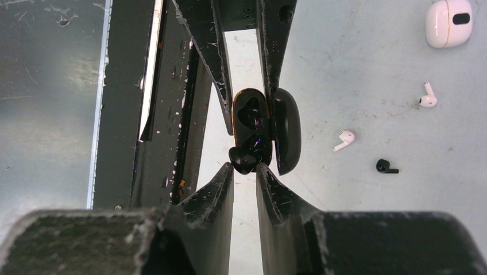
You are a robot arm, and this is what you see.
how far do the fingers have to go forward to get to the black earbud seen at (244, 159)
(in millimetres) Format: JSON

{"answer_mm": 5}

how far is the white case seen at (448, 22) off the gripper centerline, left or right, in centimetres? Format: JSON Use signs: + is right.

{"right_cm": 23.2}

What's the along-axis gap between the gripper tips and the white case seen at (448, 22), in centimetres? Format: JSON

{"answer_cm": 19.8}

